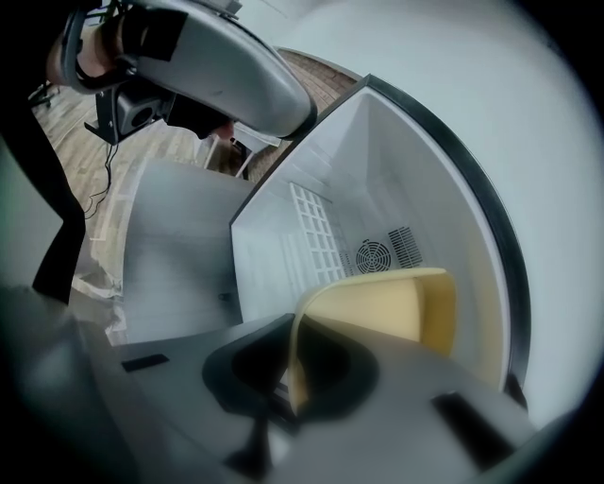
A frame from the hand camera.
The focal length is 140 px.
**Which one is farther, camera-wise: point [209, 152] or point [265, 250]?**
point [209, 152]

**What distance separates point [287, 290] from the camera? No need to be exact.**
0.42 m

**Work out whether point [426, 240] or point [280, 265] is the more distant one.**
point [280, 265]

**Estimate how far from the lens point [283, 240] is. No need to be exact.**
0.48 m

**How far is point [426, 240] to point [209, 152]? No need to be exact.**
1.53 m

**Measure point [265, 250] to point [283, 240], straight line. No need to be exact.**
0.08 m

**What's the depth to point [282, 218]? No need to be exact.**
0.39 m

